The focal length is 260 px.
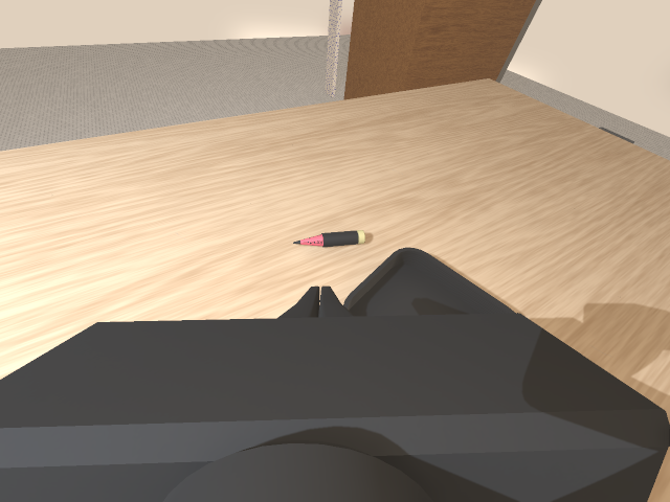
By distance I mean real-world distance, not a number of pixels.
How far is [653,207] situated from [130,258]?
83.2 cm

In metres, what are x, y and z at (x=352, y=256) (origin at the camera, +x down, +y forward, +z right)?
(0.007, 0.336, 0.022)

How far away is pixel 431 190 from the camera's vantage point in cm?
44.0

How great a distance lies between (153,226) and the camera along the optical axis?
339mm

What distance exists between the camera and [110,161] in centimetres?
41.4

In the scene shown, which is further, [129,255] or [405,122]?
[405,122]

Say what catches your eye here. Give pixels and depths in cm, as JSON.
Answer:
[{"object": "marker", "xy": [335, 238], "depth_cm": 33.1}]

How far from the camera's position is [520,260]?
35.7 centimetres

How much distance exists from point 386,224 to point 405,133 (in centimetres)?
29.1

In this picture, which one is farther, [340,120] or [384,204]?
[340,120]

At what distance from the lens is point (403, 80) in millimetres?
1260

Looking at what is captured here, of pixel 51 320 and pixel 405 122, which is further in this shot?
pixel 405 122

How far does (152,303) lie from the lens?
27.4 cm

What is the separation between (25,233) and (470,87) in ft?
3.357

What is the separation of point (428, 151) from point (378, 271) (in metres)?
0.354

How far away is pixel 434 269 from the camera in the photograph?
309 mm

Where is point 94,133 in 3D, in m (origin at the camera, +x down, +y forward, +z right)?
(-0.875, 1.932, -1.785)

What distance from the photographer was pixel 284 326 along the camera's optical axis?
0.077 meters
